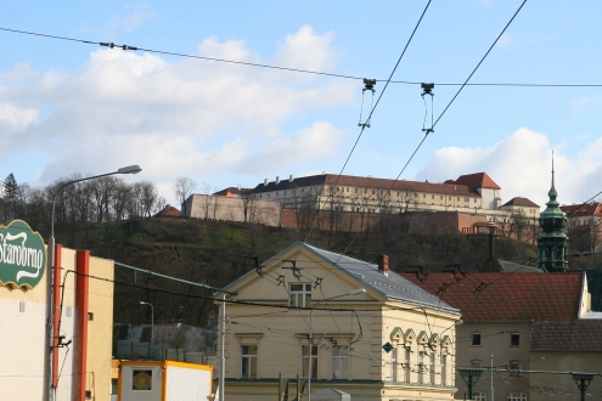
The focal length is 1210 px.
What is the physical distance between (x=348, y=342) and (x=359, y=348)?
730mm

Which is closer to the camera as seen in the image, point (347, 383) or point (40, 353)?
point (40, 353)

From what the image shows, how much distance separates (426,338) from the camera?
7280cm

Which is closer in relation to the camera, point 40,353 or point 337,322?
point 40,353

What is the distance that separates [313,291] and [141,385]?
14328 mm

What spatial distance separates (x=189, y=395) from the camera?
60.0 m

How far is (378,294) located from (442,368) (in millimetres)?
10832

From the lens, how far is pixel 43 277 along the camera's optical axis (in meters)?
49.3

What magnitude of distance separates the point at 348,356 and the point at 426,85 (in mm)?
44512

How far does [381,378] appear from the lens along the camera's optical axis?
218 feet

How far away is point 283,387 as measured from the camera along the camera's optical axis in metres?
67.1

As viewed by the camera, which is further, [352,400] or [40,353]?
[352,400]

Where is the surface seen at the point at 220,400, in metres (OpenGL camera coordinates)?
(-3.14, -7.82, -47.28)

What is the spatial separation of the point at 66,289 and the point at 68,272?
3.06 ft

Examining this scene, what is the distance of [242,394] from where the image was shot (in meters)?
68.8

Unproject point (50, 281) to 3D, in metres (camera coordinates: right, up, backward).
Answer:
(-6.73, -2.18, -32.76)

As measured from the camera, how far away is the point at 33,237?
1906 inches

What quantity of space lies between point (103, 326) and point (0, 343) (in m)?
7.70

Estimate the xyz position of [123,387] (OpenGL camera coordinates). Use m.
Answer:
(-8.39, -8.83, -57.34)

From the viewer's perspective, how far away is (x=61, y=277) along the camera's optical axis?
167 feet

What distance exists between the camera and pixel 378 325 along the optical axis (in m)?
66.9
